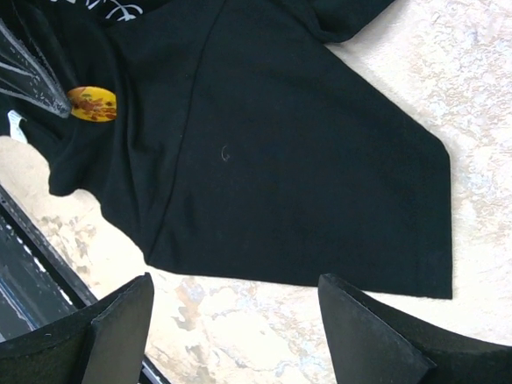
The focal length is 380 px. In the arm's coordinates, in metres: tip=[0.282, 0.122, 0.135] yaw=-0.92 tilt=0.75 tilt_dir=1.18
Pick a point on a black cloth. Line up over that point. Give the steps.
Black cloth: at (261, 171)
Going straight down, the gripper lands at: (315, 222)
Gap right in the image ≈ -0.039 m
Gap up in the image ≈ 0.035 m
Image right, in the arm's axes = (cos(yaw), sin(yaw)) = (cos(-0.92), sin(-0.92)) = (0.606, -0.796)
Image up, in the arm's axes = (-sin(yaw), cos(yaw)) = (0.796, 0.606)
Move = gap right × image right + gap up × image up = -0.039 × (0.606, -0.796) + 0.035 × (0.796, 0.606) = (0.004, 0.052) m
Target = tip + move = (0.282, 0.122) + (0.004, 0.052) = (0.286, 0.174) m
Length of the move = √(0.004² + 0.052²) = 0.052 m
Lined up before the move (within 0.02 m)? 0.052 ≥ 0.02, so no
